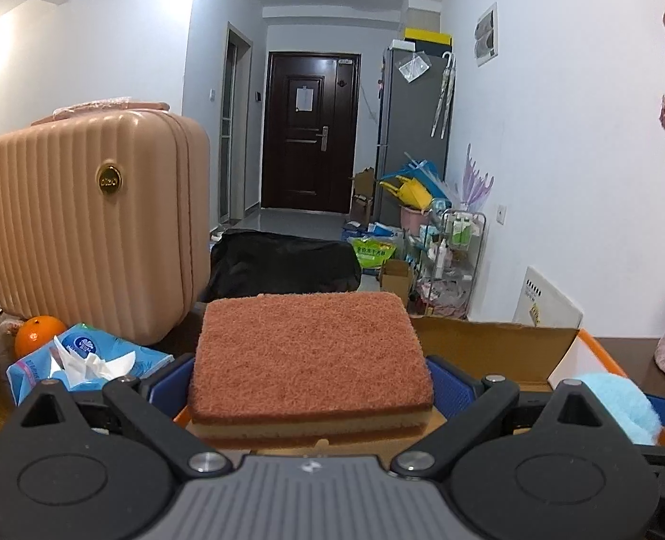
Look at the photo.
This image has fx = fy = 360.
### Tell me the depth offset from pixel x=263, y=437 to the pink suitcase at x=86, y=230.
Around 15 centimeters deeper.

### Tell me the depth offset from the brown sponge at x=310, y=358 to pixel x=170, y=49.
Around 189 centimeters deeper.

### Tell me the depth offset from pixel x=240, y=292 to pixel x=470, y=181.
Around 92 centimeters deeper.

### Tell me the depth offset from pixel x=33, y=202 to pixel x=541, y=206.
Around 94 centimeters deeper.

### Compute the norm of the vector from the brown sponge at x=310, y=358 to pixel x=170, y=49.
I get 275 centimeters.

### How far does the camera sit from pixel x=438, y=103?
It's about 250 centimeters away.

